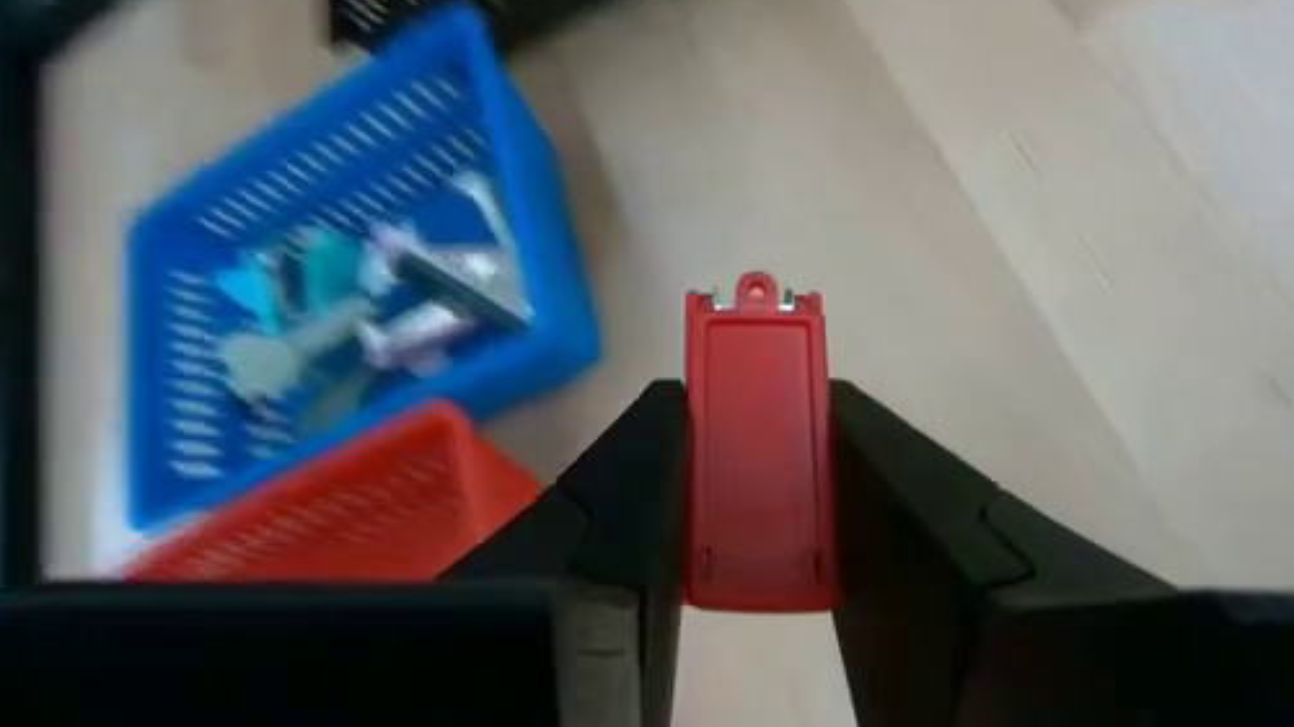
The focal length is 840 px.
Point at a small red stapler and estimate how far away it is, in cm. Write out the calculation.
Location: (756, 454)
Opposite edges: (762, 272), (762, 611)
Span in pixels = 611 - 272 = 339 px
Real span ≈ 4.0 cm
Distance from the camera = focal length × real span / span in pixels = 840 × 4.0 / 339 = 9.9 cm
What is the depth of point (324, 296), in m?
0.291
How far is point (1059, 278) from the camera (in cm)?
21.1
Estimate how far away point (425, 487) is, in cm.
23.6
